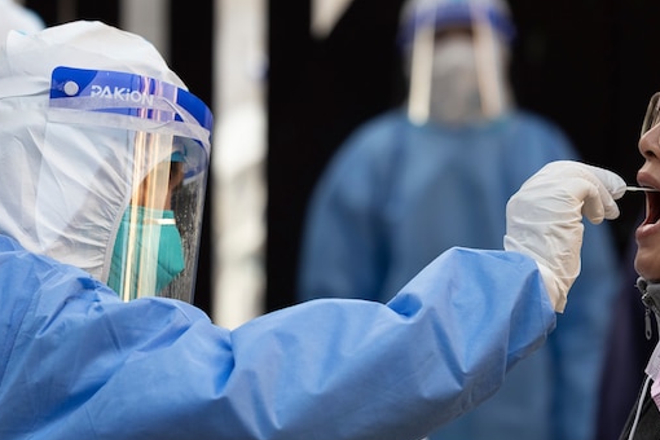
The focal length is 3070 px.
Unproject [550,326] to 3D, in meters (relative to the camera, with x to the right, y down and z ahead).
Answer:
(0.26, 0.13, 3.65)

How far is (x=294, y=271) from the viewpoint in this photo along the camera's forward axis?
9.37 metres

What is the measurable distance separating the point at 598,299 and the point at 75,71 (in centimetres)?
495

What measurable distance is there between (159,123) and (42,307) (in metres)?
0.55

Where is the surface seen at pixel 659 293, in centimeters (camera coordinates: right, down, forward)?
(41, 9, 378)

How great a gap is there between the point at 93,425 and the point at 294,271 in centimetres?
607

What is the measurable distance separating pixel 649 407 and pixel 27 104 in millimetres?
872

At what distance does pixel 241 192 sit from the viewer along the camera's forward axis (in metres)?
12.3

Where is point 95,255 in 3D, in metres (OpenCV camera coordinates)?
(-0.29, 0.04, 3.83)

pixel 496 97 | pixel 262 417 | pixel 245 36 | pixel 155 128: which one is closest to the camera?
pixel 262 417

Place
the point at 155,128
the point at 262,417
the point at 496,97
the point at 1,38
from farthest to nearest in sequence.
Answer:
the point at 496,97, the point at 1,38, the point at 155,128, the point at 262,417

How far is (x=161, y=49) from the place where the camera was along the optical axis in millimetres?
9272

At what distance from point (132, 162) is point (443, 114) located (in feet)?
17.2

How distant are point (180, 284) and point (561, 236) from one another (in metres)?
0.57

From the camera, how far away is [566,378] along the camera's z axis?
28.5 ft

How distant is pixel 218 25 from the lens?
364 inches

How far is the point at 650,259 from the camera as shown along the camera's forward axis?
12.6 ft

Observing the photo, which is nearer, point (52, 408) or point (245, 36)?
point (52, 408)

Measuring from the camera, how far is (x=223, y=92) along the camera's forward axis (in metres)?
15.9

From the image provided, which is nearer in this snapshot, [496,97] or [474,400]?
[474,400]

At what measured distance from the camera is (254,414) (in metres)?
3.30

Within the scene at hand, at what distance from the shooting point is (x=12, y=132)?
3851 mm

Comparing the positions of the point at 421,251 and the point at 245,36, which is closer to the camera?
the point at 421,251
